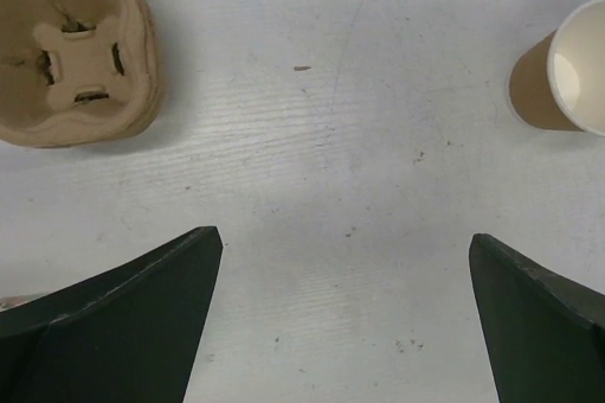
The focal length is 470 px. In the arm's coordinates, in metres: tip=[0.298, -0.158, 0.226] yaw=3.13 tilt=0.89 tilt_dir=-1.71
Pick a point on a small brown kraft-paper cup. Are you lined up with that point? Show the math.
Small brown kraft-paper cup: pixel (531, 93)
Where the gripper would land if it went straight down: (314, 208)
Gap right in the picture ~ 0.145 m
Gap up in the picture ~ 0.083 m
Picture right, in the arm's axes = (cos(yaw), sin(yaw)) = (cos(3.13), sin(3.13)) = (-1.000, 0.012)
Picture up, in the arm's axes = (-sin(yaw), cos(yaw)) = (-0.012, -1.000)
Move = gap right * picture right + gap up * picture up = 0.145 * (-1.000, 0.012) + 0.083 * (-0.012, -1.000) = (-0.146, -0.081) m
New position = tip + move = (0.298, -0.158) + (-0.146, -0.081) = (0.152, -0.239) m
Distance to move = sqrt((-0.146)**2 + (-0.081)**2) = 0.167 m
Lined up (within 0.02 m)? 0.167 >= 0.02, so no
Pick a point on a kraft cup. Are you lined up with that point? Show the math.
Kraft cup: pixel (602, 76)
Where the gripper would land if it went straight down: (314, 208)
Gap right in the picture ~ 0.214 m
Gap up in the picture ~ 0.101 m
Picture right, in the arm's axes = (cos(yaw), sin(yaw)) = (cos(3.13), sin(3.13)) = (-1.000, 0.012)
Picture up, in the arm's axes = (-sin(yaw), cos(yaw)) = (-0.012, -1.000)
Move = gap right * picture right + gap up * picture up = 0.214 * (-1.000, 0.012) + 0.101 * (-0.012, -1.000) = (-0.215, -0.098) m
New position = tip + move = (0.298, -0.158) + (-0.215, -0.098) = (0.083, -0.256) m
Distance to move = sqrt((-0.215)**2 + (-0.098)**2) = 0.236 m
Lined up (within 0.02 m)? 0.236 >= 0.02, so no
